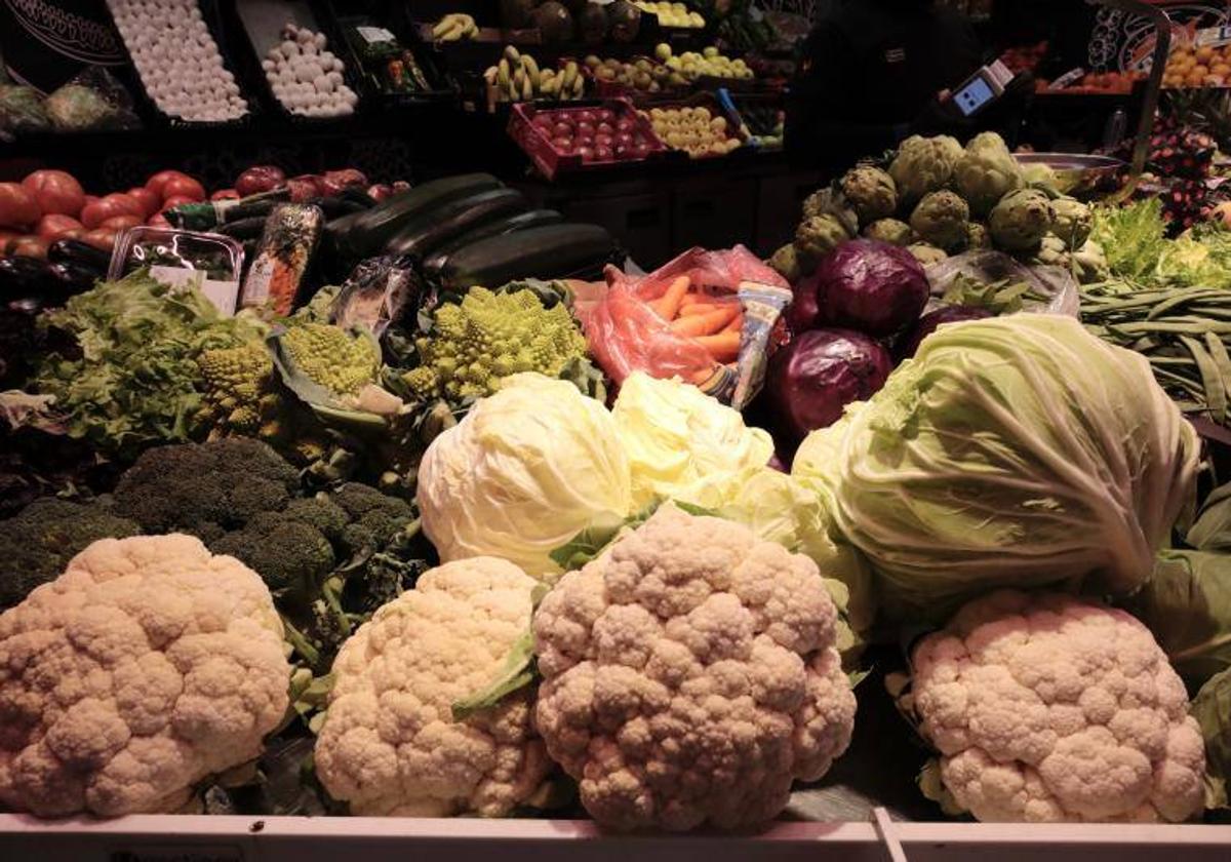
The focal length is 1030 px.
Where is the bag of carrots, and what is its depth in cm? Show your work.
Pixel: (689, 321)
Edges: (586, 331), (781, 312)
Apparent size = √((781 - 586)² + (331 - 312)²) = 196 px
Physical size ≈ 19.2 cm
Distance = focal length × physical size / apparent size = 1030 × 19.2 / 196 = 100.9 cm
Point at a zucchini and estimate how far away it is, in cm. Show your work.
Pixel: (529, 257)
Edges: (441, 271), (614, 241)
Apparent size = √((614 - 441)² + (271 - 241)²) = 176 px
Physical size ≈ 19.3 cm
Distance = focal length × physical size / apparent size = 1030 × 19.3 / 176 = 112.9 cm
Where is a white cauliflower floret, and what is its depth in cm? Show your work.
Pixel: (691, 677)
Edges: (547, 744), (835, 611)
Apparent size = √((835 - 547)² + (744 - 611)²) = 317 px
Physical size ≈ 19.1 cm
Distance = focal length × physical size / apparent size = 1030 × 19.1 / 317 = 62.1 cm
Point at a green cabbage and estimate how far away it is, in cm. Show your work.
Pixel: (1005, 466)
Edges: (799, 473), (1194, 436)
Apparent size = √((1194 - 799)² + (473 - 436)²) = 397 px
Physical size ≈ 26.0 cm
Distance = focal length × physical size / apparent size = 1030 × 26.0 / 397 = 67.5 cm
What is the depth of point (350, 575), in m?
0.814
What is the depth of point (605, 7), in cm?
247.8
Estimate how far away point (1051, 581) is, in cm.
70.4
